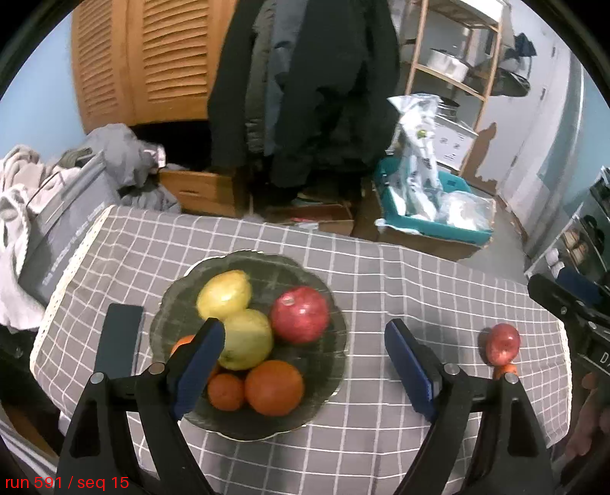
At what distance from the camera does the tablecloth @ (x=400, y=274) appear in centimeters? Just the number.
35.3
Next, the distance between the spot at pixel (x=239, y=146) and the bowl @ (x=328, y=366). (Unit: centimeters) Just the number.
53.7
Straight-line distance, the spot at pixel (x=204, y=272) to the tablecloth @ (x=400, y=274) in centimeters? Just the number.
29.7
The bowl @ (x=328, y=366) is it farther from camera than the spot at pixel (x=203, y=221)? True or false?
false
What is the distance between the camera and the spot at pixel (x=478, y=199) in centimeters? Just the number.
49.5
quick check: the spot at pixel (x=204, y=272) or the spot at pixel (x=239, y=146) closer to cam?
spot at pixel (x=204, y=272)
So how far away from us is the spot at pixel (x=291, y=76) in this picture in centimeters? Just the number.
37.7
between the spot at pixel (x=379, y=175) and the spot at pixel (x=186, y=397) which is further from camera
spot at pixel (x=379, y=175)
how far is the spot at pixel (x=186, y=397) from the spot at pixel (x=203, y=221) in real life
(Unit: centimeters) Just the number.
36.0
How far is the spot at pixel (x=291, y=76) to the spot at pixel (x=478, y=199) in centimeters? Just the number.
55.9
